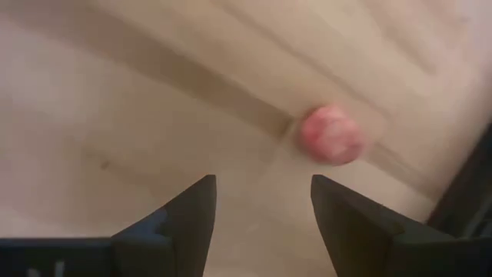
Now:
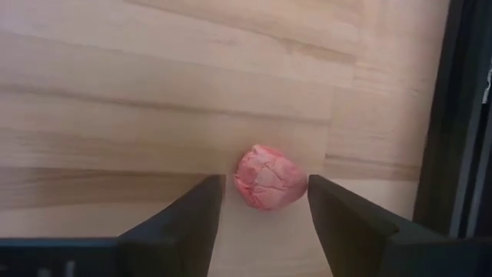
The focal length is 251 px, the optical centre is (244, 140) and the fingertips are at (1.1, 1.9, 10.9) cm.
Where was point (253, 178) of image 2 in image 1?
[322, 128]
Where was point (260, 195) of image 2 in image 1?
[324, 143]
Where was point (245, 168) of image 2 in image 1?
[318, 117]
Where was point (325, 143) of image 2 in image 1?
[382, 131]
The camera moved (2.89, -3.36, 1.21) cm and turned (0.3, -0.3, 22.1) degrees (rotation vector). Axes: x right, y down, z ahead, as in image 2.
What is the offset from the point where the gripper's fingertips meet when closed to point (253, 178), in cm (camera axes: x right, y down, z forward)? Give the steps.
In image 1: (322, 128)
Lens distortion: small
Without the rotation = (322, 128) rotated by (-0.3, 0.3, -22.1) degrees = (313, 101)
Parallax in y = 101 − 178 = -77 px
Pixels from centre = 101 − 140 = -39 px
Depth = (focal length × move down − pixels from centre × move ahead) ÷ parallax = (251 × (-3.36) − (-39) × 1.21) ÷ (-77) = (-843.36 − (-47.19)) ÷ (-77) = -796.17 ÷ (-77) = 10.3 cm
Right of the camera = (x − centre x) × depth ÷ focal length = (253 − 244) × 10.3 ÷ 251 = 0.4 cm
Down from the camera = (y − centre y) × depth ÷ focal length = (178 − 140) × 10.3 ÷ 251 = 1.6 cm
From the fingertips = (right, down, depth) − fingertips = (0.4, 1.6, 10.3) − (1.1, 1.9, 10.9) = (-0.7, -0.3, -0.6) cm
If I closed now, would that point be between the fingertips? yes
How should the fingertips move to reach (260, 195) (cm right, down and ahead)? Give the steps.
In image 1: (324, 143)
Lens distortion: small
Without the rotation = (324, 143) rotated by (-0.3, 0.3, -22.1) degrees = (321, 114)
Parallax in y = 114 − 195 = -81 px
Pixels from centre = 114 − 140 = -26 px
Depth = (focal length × move down − pixels from centre × move ahead) ÷ parallax = (251 × (-3.36) − (-26) × 1.21) ÷ (-81) = (-843.36 − (-31.46)) ÷ (-81) = -811.9 ÷ (-81) = 10.0 cm
Right of the camera = (x − centre x) × depth ÷ focal length = (260 − 244) × 10.0 ÷ 251 = 0.6 cm
Down from the camera = (y − centre y) × depth ÷ focal length = (195 − 140) × 10.0 ÷ 251 = 2.2 cm
From the fingertips = (right, down, depth) − fingertips = (0.6, 2.2, 10.0) − (1.1, 1.9, 10.9) = (-0.5, 0.3, -0.9) cm
If I closed now, would that point be between the fingertips? yes
